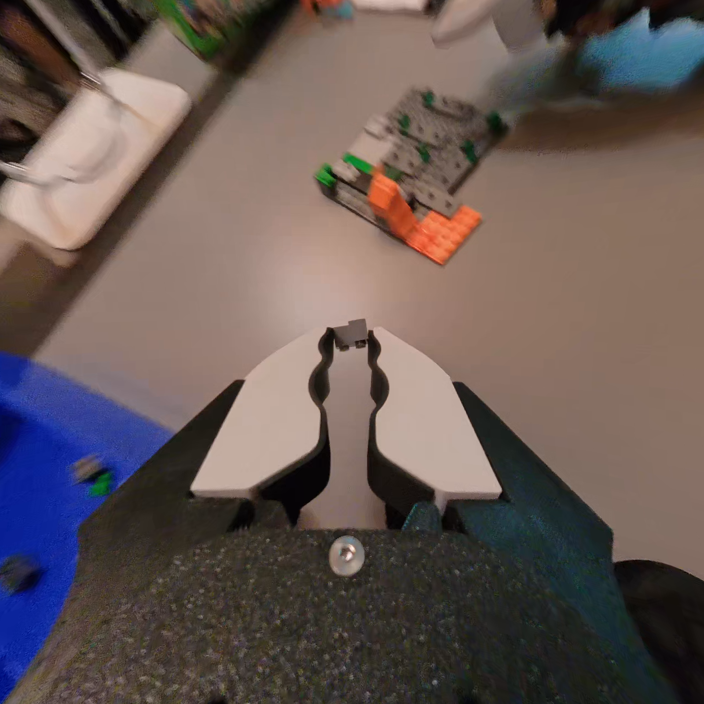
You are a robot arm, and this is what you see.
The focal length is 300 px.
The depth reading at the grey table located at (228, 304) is 25.2 cm.
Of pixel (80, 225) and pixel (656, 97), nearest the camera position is pixel (656, 97).
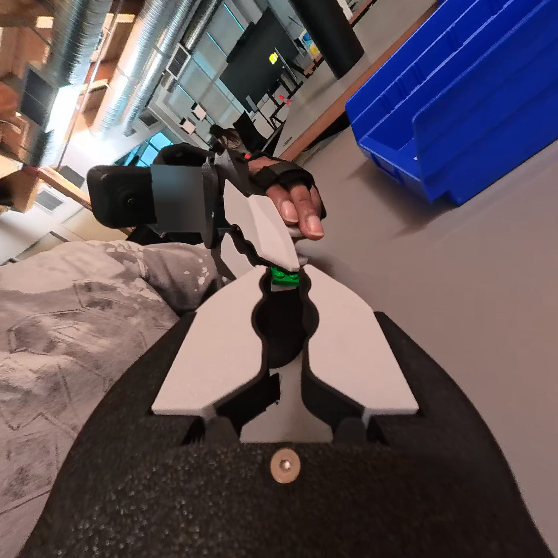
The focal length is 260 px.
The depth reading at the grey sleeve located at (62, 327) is 28.7 cm.
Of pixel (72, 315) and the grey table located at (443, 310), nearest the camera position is the grey table located at (443, 310).
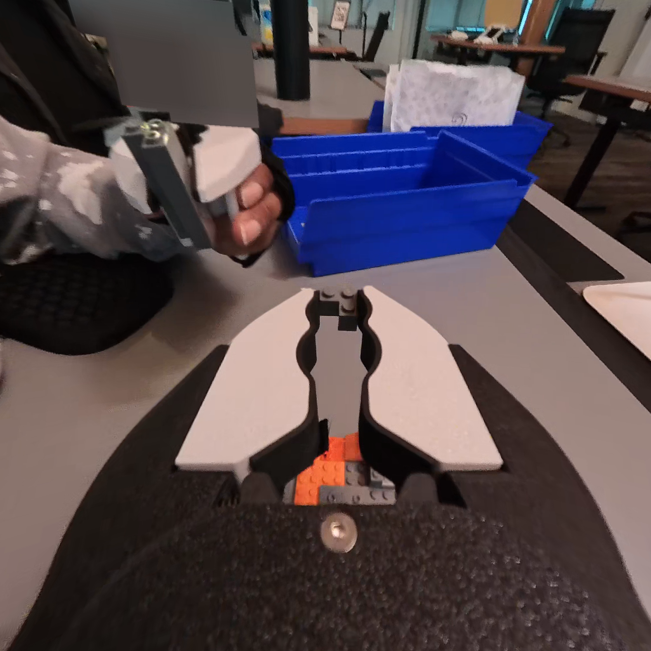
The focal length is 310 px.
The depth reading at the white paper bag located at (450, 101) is 54.5 cm.
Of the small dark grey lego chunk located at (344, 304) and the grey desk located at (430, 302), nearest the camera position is the small dark grey lego chunk.
